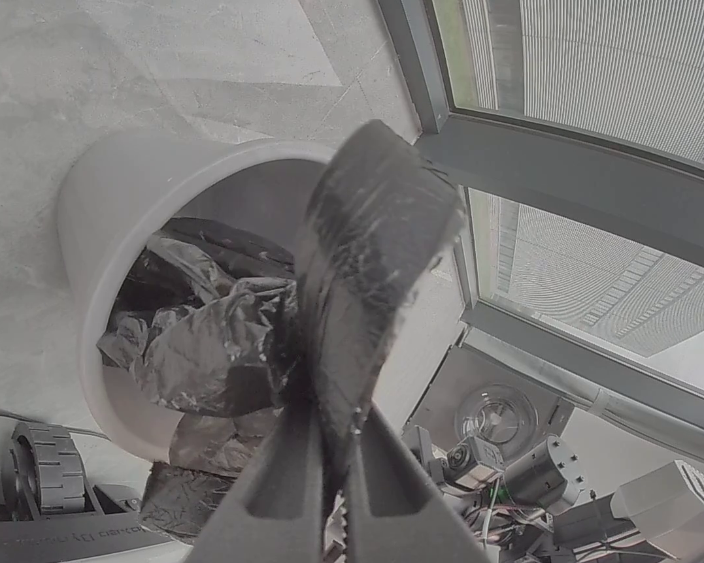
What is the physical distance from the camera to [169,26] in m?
0.248

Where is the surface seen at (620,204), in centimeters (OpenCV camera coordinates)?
(49.3, -11.6, 52.0)

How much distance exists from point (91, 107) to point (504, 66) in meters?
0.669

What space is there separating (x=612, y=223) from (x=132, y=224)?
0.712 metres

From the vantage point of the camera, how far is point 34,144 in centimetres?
21.0

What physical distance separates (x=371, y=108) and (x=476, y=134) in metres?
0.266

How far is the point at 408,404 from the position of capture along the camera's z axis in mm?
1972

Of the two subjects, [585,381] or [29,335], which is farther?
[585,381]

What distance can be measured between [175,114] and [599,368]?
2.165m

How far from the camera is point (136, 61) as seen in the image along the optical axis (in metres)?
0.244

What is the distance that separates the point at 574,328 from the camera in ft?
5.470

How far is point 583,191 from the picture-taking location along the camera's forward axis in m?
0.553

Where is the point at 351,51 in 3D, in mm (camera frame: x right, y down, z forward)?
(3, -358, 456)

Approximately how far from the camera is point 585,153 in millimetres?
568

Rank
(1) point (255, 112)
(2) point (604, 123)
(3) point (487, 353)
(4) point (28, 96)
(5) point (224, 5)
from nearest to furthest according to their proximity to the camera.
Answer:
(4) point (28, 96) < (5) point (224, 5) < (1) point (255, 112) < (2) point (604, 123) < (3) point (487, 353)

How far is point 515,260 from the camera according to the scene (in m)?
1.347

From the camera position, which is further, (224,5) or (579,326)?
(579,326)

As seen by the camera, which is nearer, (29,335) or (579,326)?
(29,335)

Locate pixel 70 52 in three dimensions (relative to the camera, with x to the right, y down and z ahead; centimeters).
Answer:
(-24.9, -18.9, 19.3)

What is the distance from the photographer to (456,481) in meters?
0.255

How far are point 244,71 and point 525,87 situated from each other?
1.758 ft

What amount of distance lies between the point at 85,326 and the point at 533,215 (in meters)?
1.150

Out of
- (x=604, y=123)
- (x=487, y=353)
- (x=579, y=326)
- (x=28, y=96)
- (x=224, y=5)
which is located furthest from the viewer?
(x=487, y=353)
